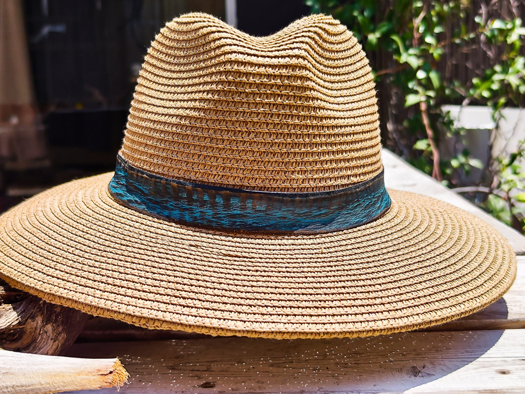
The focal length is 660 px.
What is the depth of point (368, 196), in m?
0.457
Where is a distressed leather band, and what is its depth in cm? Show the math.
Pixel: (249, 204)
Edges: (111, 193), (384, 212)
Apparent size = √((384 - 111)² + (212 - 193)²) = 274 px
True size ≈ 17.7 cm
Distance = focal length · true size / apparent size = 660 · 17.7 / 274 = 42.6 cm
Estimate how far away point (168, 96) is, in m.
0.441
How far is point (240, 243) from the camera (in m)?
0.420
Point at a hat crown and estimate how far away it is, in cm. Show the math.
Pixel: (256, 107)
Edges: (132, 101), (376, 112)
Apparent size = √((376 - 132)² + (112 - 101)²) = 244 px
True size ≈ 15.8 cm
Distance = focal length · true size / apparent size = 660 · 15.8 / 244 = 42.7 cm
